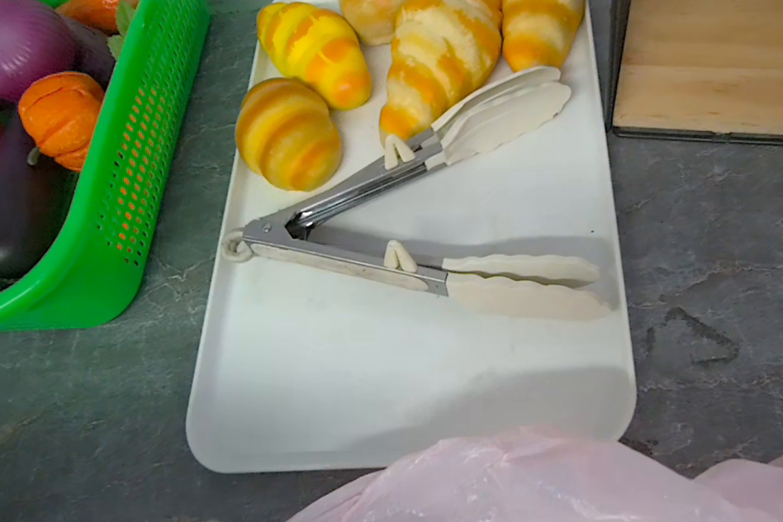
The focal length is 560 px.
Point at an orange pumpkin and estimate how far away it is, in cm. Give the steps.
Pixel: (62, 102)
Endpoints: (45, 154), (69, 72)
Apparent size = √((69 - 45)² + (154 - 72)²) = 85 px
True size ≈ 5.8 cm
Distance from the camera = focal length · true size / apparent size = 560 · 5.8 / 85 = 38.2 cm
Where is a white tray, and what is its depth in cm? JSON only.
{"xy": [348, 371], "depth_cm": 34.2}
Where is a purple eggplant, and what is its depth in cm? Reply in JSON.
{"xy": [23, 196], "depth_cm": 39.4}
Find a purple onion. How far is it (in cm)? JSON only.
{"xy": [18, 40], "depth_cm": 40.2}
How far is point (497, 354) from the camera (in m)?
0.33
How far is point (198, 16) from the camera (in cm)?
46.3
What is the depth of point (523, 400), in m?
0.31
